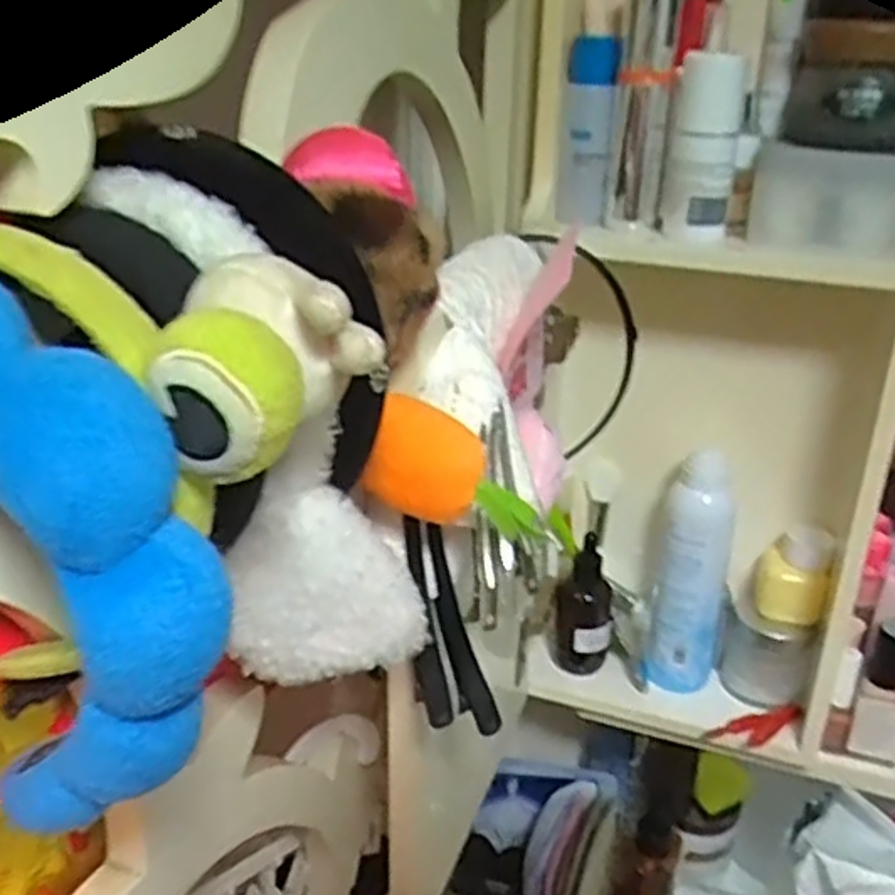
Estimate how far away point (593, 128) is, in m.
0.582
